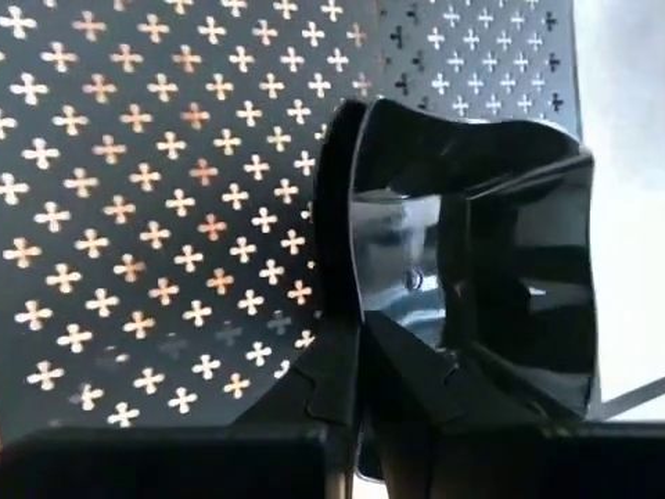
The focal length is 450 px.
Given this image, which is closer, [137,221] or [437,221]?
[137,221]

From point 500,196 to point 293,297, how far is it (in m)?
0.072

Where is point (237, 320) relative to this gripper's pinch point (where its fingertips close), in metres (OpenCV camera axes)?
(-0.036, 0.003, 0.024)

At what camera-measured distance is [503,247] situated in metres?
0.143

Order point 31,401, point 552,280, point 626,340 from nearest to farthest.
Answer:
point 31,401 < point 552,280 < point 626,340

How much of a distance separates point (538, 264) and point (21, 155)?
0.145 m

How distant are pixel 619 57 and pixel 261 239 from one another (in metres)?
1.910

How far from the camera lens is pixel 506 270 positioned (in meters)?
0.143

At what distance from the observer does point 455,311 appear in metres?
0.148

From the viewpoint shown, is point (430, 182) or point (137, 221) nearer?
point (137, 221)

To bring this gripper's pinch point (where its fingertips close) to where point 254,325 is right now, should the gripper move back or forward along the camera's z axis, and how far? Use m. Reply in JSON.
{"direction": "forward", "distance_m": 0.026}

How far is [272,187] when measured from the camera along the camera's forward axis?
136 millimetres

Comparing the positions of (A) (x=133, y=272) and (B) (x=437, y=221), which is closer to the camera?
(A) (x=133, y=272)

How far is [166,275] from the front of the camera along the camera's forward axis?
0.408 ft

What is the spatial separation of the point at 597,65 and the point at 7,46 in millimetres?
1842

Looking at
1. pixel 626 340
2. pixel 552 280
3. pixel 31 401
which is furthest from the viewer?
pixel 626 340

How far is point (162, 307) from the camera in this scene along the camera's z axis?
124 mm

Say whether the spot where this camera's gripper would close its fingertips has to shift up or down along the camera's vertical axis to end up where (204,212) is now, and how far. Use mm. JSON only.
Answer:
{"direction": "up", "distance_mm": 29}

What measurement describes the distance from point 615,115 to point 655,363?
92.8 cm

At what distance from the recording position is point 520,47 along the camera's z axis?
0.175 m

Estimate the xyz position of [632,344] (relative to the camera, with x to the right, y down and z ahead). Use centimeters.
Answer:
(108.2, 34.3, 163.9)

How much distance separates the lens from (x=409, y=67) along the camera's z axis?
0.510 ft

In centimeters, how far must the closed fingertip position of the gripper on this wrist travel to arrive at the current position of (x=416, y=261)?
4.1

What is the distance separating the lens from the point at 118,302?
0.391ft

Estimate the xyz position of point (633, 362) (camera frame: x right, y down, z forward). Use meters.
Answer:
(1.091, 0.410, 1.645)

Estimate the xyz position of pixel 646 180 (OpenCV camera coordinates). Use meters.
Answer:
(1.143, -0.250, 1.656)

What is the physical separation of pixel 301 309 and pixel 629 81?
6.309 ft
